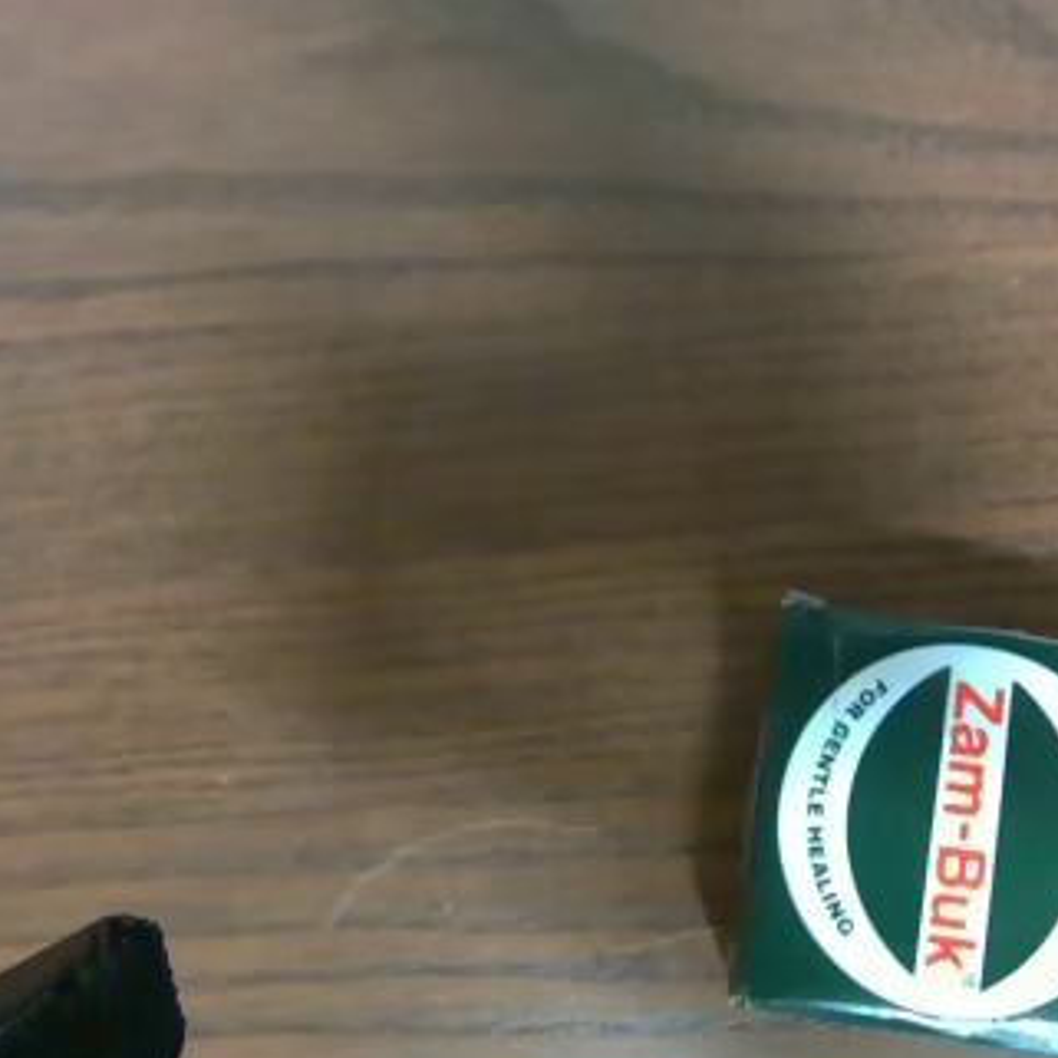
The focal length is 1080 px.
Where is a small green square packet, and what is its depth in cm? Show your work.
Pixel: (960, 799)
Endpoints: (930, 1029), (993, 629)
Span in the image = sqrt((993 - 930)**2 + (1029 - 629)**2) = 405 px
Physical span ~ 6.1 cm
Depth = focal length * physical span / span in the image = 1080 * 6.1 / 405 = 16.3 cm
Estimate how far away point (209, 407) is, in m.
0.207
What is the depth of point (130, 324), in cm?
21.1
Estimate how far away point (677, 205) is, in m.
0.209
